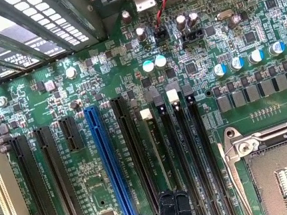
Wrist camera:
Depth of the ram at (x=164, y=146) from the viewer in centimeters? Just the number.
18.8

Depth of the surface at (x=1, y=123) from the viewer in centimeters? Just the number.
20.3

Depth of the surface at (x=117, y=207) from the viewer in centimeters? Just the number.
19.4

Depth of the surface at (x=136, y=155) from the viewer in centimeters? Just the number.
18.8

